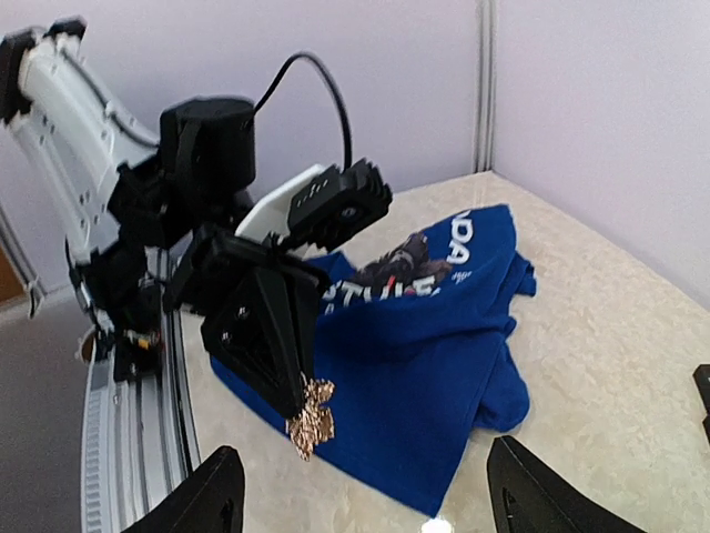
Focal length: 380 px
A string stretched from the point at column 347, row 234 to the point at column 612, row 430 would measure 34.4 cm.
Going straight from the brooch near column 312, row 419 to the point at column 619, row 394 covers 37.0 cm.
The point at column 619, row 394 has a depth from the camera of 33.9 cm.
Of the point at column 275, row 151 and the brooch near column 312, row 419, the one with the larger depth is the point at column 275, row 151.
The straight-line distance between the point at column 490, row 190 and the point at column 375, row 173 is 64.1 cm.
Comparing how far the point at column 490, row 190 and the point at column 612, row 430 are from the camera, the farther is the point at column 490, row 190.
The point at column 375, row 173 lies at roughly 18.2 cm from the camera.
